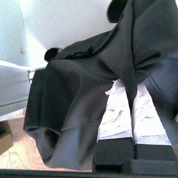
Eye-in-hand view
shallower of the point at (159,89) and the point at (87,21) = point at (159,89)
the point at (126,36) depth (metres) = 0.15
the point at (171,68) depth (from camera) (metres) = 0.12
the point at (135,21) z distance from camera (metres) = 0.16
extra depth of the point at (5,43) over the point at (151,71) (metres) = 0.28
Distance (the point at (126,36), the point at (159,89)) (metres) = 0.06
the point at (87,21) to the point at (135,21) straight line (metres) = 0.39
